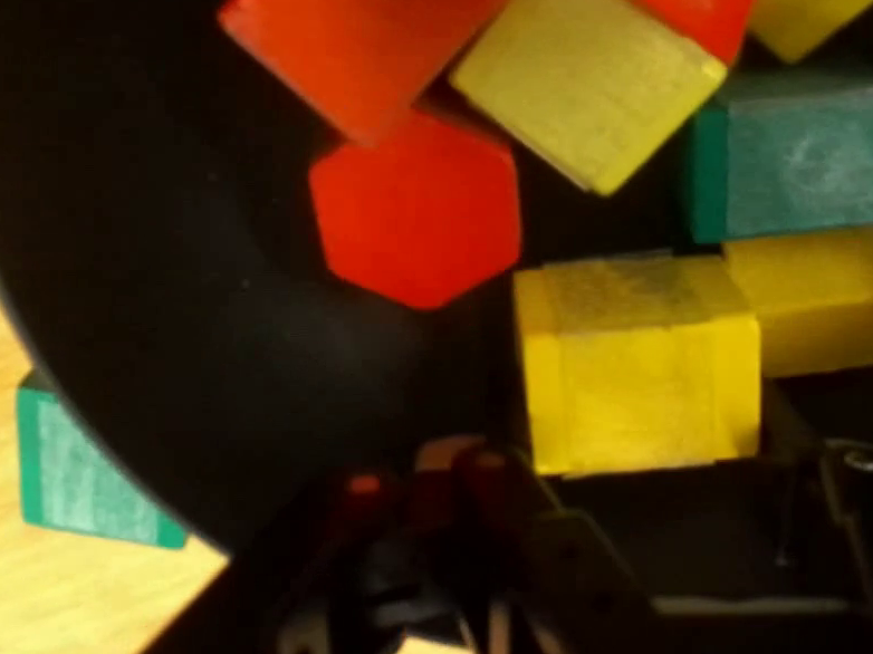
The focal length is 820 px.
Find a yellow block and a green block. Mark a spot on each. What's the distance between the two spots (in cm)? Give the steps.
Yellow block: at (642, 395), depth ≈ 14.0 cm
Green block: at (815, 161), depth ≈ 13.8 cm
Gap in the image plane ≈ 4.9 cm
Depth gap = 14.0 - 13.8 = 0.2 cm
Distance = sqrt(gap in the image plane^2 + depth gap^2) = sqrt(4.9^2 + 0.2^2) = 4.9 cm
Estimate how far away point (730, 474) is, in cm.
15.7
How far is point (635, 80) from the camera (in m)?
0.118
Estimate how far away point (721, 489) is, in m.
0.156
